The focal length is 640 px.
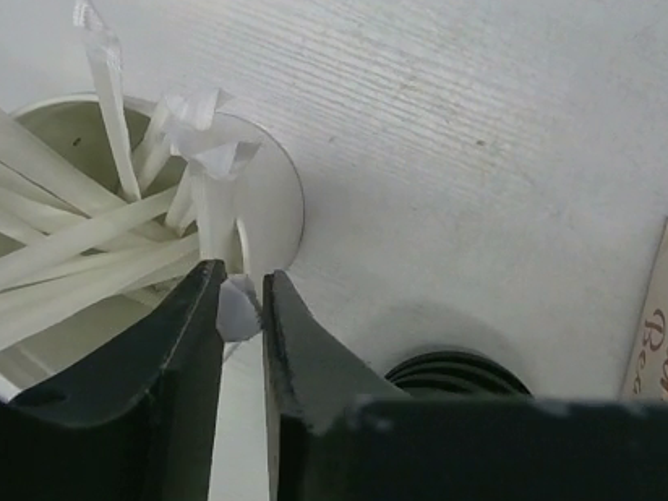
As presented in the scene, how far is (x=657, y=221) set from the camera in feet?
1.07

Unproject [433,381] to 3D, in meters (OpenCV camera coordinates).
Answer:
(0.046, 0.061, 0.310)

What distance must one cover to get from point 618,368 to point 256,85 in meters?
0.23

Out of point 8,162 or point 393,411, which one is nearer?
point 393,411

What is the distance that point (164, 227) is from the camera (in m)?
0.28

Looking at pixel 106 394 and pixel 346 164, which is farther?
pixel 346 164

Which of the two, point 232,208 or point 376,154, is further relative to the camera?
point 376,154

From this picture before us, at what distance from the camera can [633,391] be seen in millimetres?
328

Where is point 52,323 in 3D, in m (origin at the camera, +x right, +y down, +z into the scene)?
(-0.096, 0.025, 0.211)

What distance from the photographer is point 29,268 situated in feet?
0.68

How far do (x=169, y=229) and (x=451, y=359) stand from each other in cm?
15.0

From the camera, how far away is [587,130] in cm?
32.3

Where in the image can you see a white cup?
[282, 188]

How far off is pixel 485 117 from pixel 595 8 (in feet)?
0.24

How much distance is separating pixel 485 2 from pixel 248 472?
0.922 ft

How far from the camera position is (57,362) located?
223mm

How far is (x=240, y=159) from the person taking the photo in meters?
0.12

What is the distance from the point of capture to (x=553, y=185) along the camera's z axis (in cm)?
32.8
